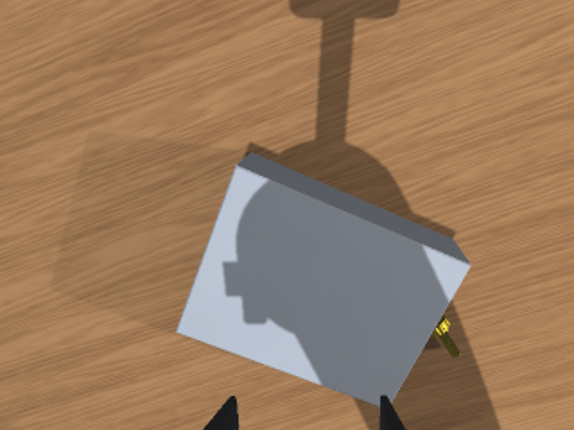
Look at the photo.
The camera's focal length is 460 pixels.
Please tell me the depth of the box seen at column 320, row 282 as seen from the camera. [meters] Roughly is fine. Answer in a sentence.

The camera is separated from the box seen at column 320, row 282 by 0.23 m.

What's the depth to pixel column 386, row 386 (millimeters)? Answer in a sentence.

Pixel column 386, row 386 has a depth from the camera of 240 mm.

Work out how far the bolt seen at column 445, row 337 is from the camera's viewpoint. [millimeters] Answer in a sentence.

Relative to the camera, the bolt seen at column 445, row 337 sits at a depth of 263 mm.

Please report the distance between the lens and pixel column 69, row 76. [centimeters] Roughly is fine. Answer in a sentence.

From where the picture was taken, pixel column 69, row 76 is about 26 cm away.

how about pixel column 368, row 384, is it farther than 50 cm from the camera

No.

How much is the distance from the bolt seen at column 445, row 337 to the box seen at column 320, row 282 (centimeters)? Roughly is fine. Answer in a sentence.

Between the bolt seen at column 445, row 337 and the box seen at column 320, row 282, the distance is 9 cm.

